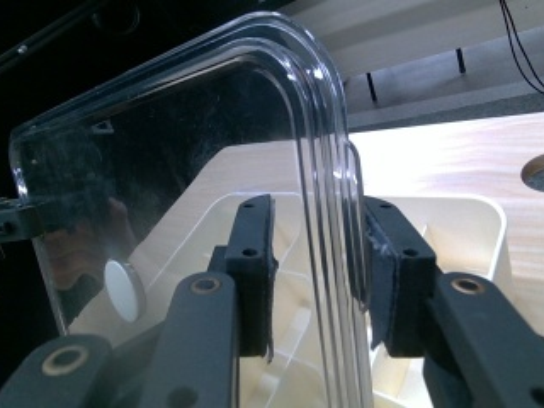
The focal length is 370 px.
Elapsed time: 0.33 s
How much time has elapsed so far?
The elapsed time is 0.33 s.

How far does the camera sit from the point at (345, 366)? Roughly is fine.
Around 93 millimeters.

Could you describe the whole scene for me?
Two dark gripper fingers pinch the edge of a transparent, rounded plastic lid that has a white round piece on it. Behind and below it is a cream-colored container split into compartments, resting on a light wood-grain surface. The upper left of the view is very dark, and thin dark wires hang at the upper right.

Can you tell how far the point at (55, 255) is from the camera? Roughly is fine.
Roughly 293 millimeters from the viewpoint.

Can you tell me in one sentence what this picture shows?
A dark two-fingered gripper is holding a clear plastic lid upright above a cream-colored divided container on a light wooden table.

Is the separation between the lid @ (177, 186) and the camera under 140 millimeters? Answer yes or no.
no

